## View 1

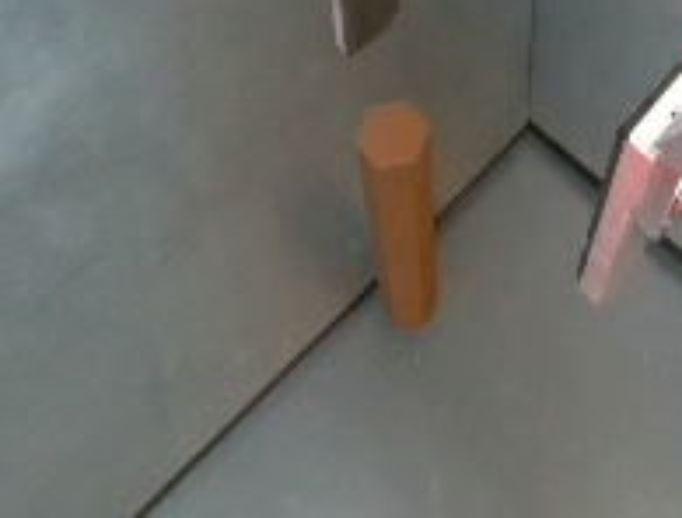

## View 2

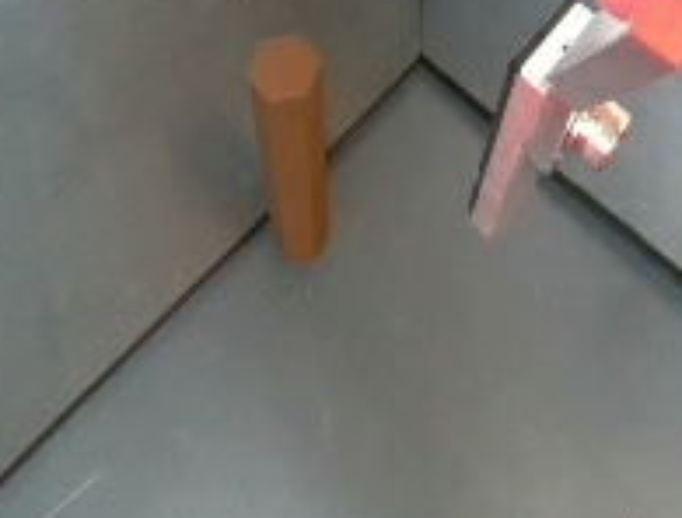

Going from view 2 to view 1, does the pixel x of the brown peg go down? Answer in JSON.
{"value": "no"}
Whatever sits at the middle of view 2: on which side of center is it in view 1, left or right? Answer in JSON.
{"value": "right"}
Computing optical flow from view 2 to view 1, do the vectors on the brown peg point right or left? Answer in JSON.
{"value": "right"}
